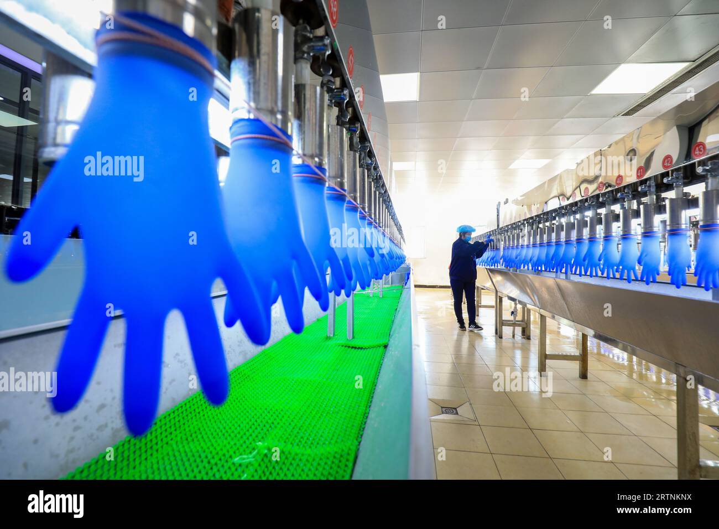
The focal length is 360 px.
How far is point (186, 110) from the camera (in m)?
0.566
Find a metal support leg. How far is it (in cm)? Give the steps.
Position in the image: (687, 428)
Endpoints: (682, 370), (688, 478)
Size in the image = √((688 − 682)² + (478 − 370)²) = 108 px
True size ≈ 53.1 cm
Depth = focal length × true size ÷ size in the image = 360 × 53.1 ÷ 108 = 177.0 cm
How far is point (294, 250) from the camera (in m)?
0.738
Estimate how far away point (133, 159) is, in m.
0.535
